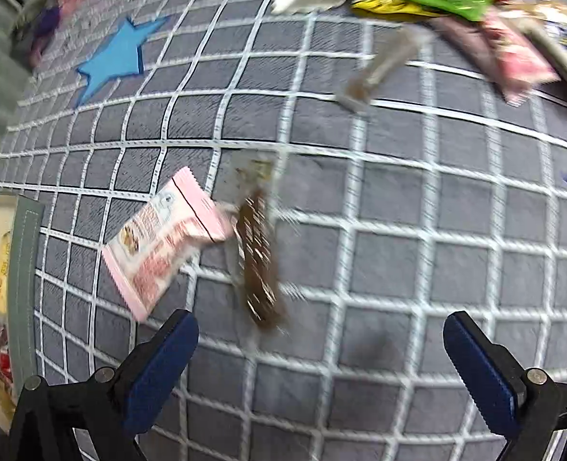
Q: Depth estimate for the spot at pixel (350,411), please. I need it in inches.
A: 6.2
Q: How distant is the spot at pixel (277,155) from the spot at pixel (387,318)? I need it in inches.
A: 5.0
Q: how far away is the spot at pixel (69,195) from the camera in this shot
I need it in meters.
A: 0.237
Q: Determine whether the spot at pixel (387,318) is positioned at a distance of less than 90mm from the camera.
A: no
